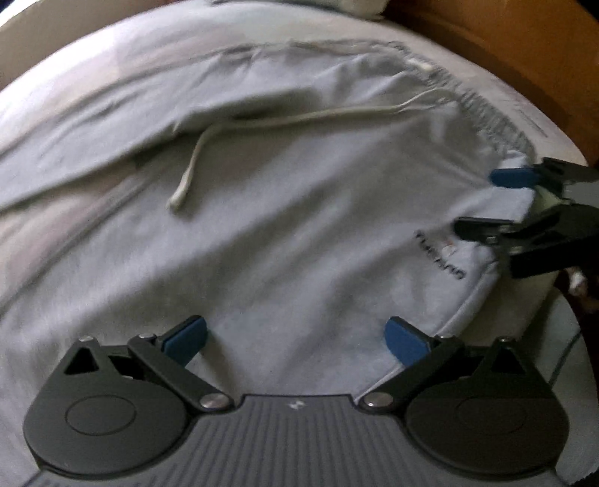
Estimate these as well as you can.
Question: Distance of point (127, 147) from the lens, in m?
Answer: 0.238

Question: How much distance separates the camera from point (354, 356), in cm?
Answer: 15.9

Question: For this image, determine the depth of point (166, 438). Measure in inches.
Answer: 1.8

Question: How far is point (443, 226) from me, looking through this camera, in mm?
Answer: 204

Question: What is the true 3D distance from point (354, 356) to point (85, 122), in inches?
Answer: 16.9

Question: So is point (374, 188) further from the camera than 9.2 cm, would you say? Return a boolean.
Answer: true

